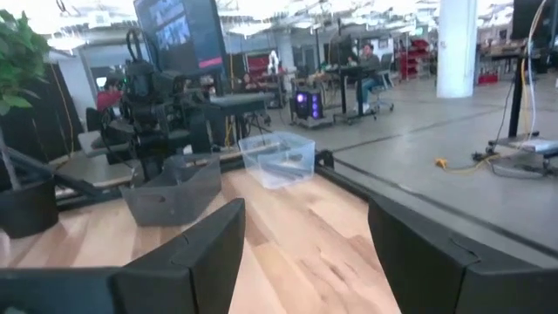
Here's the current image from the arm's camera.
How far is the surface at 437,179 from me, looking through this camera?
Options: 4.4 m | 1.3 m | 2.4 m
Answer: 2.4 m
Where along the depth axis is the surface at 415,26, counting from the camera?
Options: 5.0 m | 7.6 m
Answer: 5.0 m
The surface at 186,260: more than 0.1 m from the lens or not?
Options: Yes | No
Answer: No
